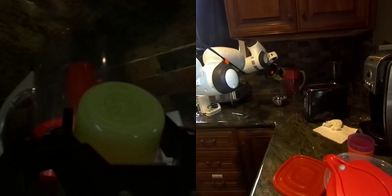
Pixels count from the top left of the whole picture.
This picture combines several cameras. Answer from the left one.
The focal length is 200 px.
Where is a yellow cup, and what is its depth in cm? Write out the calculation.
Pixel: (120, 108)
Opposite edges: (77, 112), (161, 134)
Size in pixels = sqrt((161 - 77)**2 + (134 - 112)**2) = 87 px
True size ~ 5.3 cm
Distance from the camera = focal length * true size / size in pixels = 200 * 5.3 / 87 = 12.2 cm
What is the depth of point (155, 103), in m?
0.133
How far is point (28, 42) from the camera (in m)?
0.386
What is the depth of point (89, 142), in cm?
12.3
